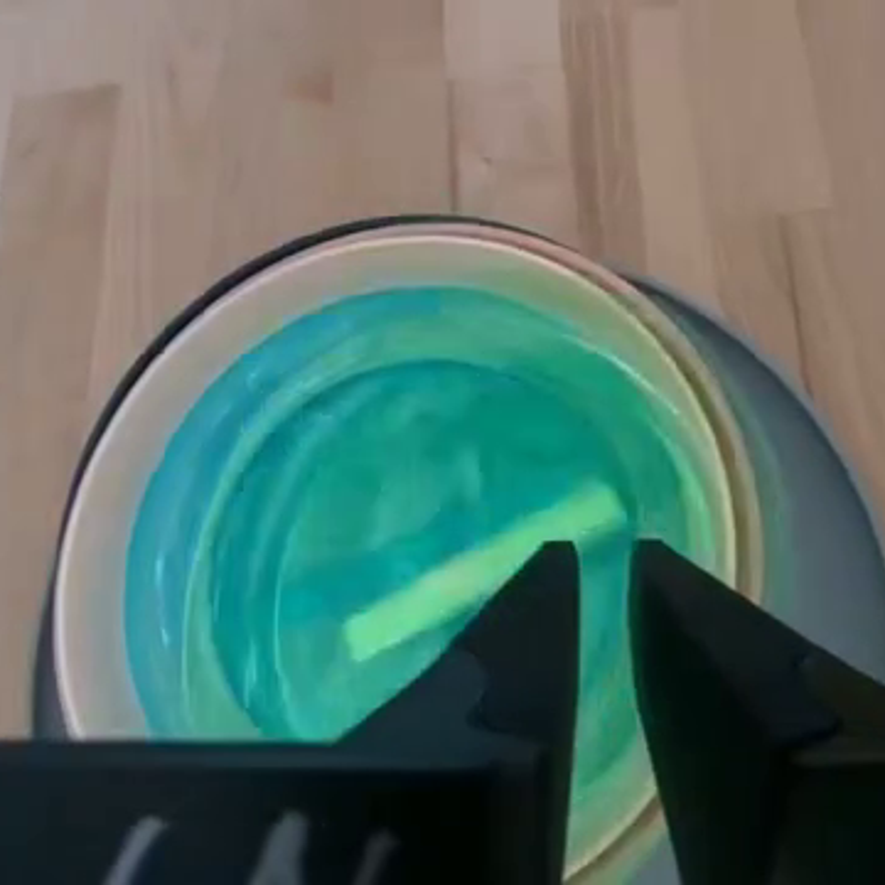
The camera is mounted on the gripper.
The off-center distance of the cream plate located at (102, 490) from the gripper centerline is 132 mm to the left.
The range from the camera to the cream plate located at (102, 490) is 228 mm.
